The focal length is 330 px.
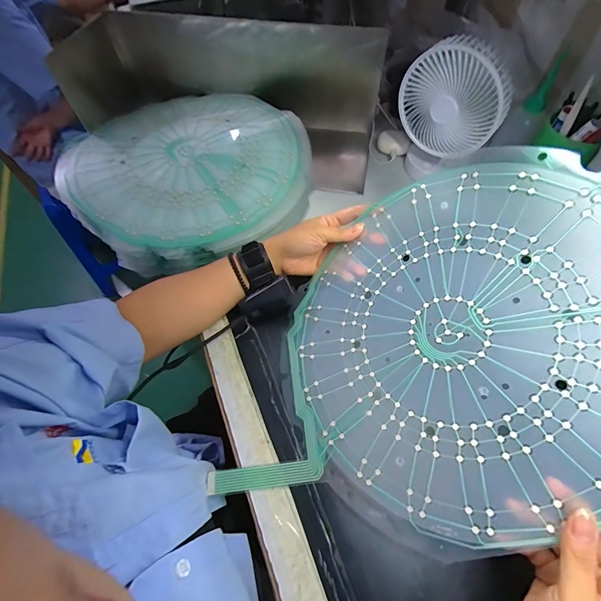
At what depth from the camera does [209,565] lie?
0.817ft

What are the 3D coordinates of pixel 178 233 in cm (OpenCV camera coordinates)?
(-16.6, -9.1, 44.5)

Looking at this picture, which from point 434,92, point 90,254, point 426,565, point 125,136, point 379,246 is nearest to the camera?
point 426,565

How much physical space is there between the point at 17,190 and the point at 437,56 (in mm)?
1281

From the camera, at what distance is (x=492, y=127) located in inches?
17.39

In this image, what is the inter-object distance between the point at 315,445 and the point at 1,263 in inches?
57.35

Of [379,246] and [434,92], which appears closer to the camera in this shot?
[379,246]

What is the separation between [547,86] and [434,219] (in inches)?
12.72

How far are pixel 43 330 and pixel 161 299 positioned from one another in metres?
0.12

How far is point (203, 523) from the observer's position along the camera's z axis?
276 millimetres

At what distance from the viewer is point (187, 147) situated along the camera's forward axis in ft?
1.69

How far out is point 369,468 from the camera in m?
0.32

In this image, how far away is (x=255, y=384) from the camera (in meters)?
0.39

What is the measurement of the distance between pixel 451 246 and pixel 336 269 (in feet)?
0.45

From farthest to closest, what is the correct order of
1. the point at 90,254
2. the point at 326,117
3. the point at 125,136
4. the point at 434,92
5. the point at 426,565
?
the point at 90,254 > the point at 326,117 > the point at 125,136 > the point at 434,92 > the point at 426,565

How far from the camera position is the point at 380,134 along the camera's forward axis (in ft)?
1.97

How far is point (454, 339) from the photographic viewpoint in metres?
0.32

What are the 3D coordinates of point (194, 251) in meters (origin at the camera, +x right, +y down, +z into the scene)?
(-0.145, -0.067, 0.448)

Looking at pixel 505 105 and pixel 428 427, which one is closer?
pixel 428 427

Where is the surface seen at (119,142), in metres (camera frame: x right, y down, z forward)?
(-0.287, -0.250, 0.519)

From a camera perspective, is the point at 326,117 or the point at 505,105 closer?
the point at 505,105

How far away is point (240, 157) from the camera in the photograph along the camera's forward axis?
504 mm

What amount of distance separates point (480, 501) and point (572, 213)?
256 mm
